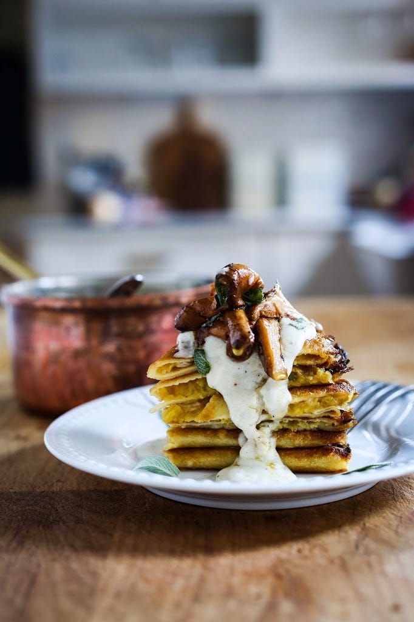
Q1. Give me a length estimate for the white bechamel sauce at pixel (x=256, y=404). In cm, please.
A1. 9.3

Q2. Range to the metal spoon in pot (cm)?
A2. 75.6

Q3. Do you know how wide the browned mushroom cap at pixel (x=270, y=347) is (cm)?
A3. 1.2

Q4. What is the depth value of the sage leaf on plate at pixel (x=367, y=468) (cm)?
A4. 58.3

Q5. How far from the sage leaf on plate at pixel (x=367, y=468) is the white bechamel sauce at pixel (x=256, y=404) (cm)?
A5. 7.0

